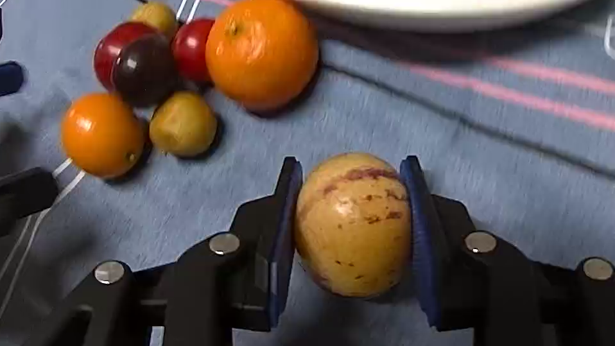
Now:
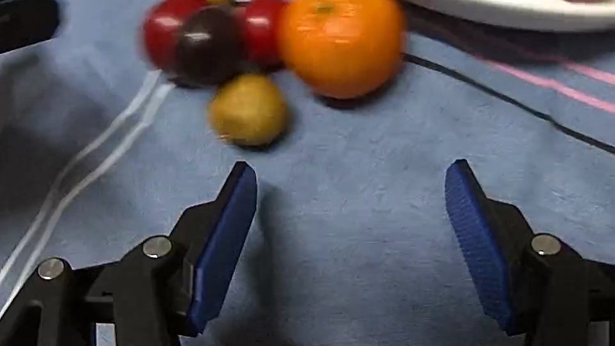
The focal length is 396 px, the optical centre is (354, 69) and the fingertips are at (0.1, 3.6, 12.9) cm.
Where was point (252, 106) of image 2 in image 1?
[182, 123]
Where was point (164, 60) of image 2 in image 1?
[109, 86]
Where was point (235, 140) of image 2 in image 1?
[175, 152]
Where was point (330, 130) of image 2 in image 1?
[254, 140]
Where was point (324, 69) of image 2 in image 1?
[240, 86]
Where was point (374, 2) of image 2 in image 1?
[281, 20]
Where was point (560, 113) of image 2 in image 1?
[475, 111]
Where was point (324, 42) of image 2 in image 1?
[237, 62]
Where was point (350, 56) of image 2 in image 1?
[260, 73]
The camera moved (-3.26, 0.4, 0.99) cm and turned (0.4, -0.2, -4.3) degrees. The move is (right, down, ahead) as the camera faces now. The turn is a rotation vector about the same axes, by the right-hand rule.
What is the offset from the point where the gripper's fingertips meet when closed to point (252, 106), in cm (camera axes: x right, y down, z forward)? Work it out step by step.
Same point in image 1: (182, 123)
Lens distortion: too large to triangulate
Depth ≈ 13.1 cm
Right of the camera = (x − centre x) × depth ÷ focal length = (252 − 354) × 13.1 ÷ 396 = -3.4 cm
Down from the camera = (y − centre y) × depth ÷ focal length = (106 − 69) × 13.1 ÷ 396 = 1.2 cm
Offset = (right, down, depth) − fingertips = (-3.4, 1.2, 13.1) − (0.1, 3.6, 12.9) = (-3.5, -2.4, 0.2) cm
If I closed now, would that point be between the fingertips? no
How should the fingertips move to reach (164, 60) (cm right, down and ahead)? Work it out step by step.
Same point in image 1: (109, 86)
Lens distortion: too large to triangulate
Depth ≈ 14.7 cm
Right of the camera ≈ -7.7 cm
Down from the camera ≈ -0.4 cm
Offset = (right, down, depth) − fingertips = (-7.7, -0.4, 14.7) − (0.1, 3.6, 12.9) = (-7.8, -4.0, 1.8) cm
If I closed now, would that point be between the fingertips? no
